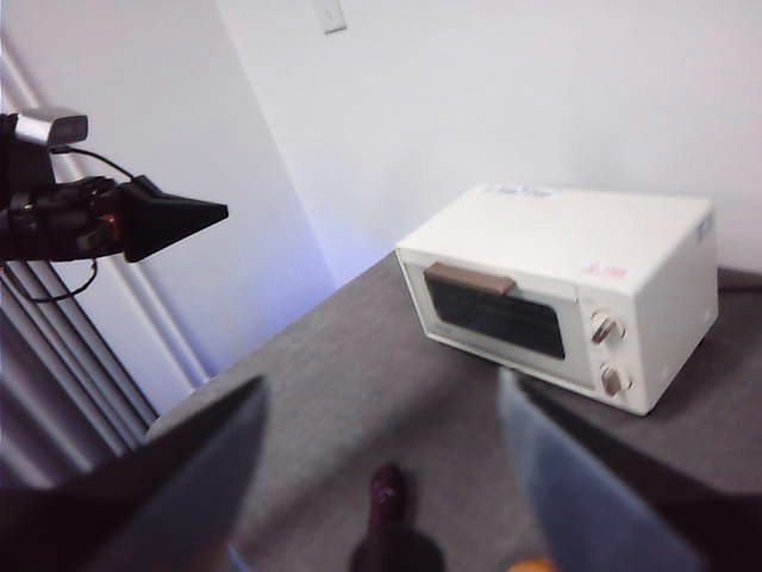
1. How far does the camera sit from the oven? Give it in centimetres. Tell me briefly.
Measured from the camera, the oven is 59.9 cm away.
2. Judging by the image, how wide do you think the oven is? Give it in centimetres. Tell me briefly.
Width-wise, the oven comes in at 26.5 cm.
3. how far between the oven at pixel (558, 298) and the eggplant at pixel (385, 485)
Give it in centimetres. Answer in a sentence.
The straight-line distance between the oven and the eggplant is 29.7 cm.
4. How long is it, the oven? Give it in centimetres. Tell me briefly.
Tip to tip, the oven measures about 41.6 cm.
